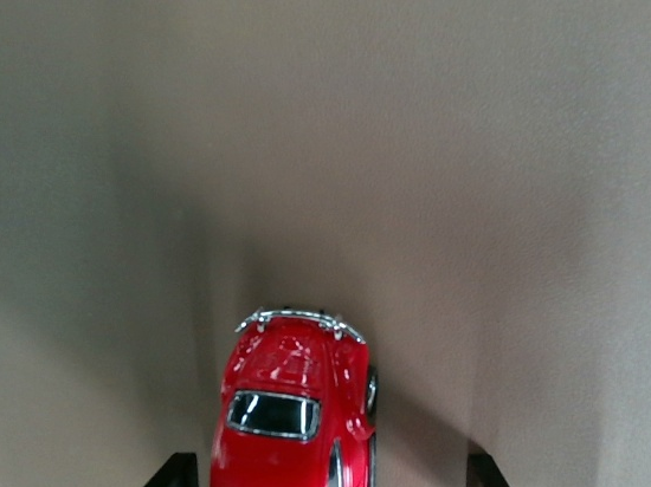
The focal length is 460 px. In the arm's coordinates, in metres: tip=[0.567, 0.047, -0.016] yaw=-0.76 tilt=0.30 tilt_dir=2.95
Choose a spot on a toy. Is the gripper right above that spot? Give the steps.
Toy: pixel (292, 455)
Spot straight below the gripper: (332, 461)
Offset right in the picture ≈ 0.003 m
Offset up in the picture ≈ 0.029 m
Picture right, in the arm's axes = (cos(yaw), sin(yaw)) = (cos(-0.76), sin(-0.76)) = (0.725, -0.689)
Picture up, in the arm's axes = (-sin(yaw), cos(yaw)) = (0.689, 0.725)
Move = offset right · picture right + offset up · picture up = 0.003 · (0.725, -0.689) + 0.029 · (0.689, 0.725) = (0.022, 0.019) m
Target = tip + move = (0.567, 0.047) + (0.022, 0.019) = (0.589, 0.066) m
Distance to move = √(0.022² + 0.019²) = 0.029 m
Lined up (within 0.02 m)? 0.029 ≥ 0.02, so no
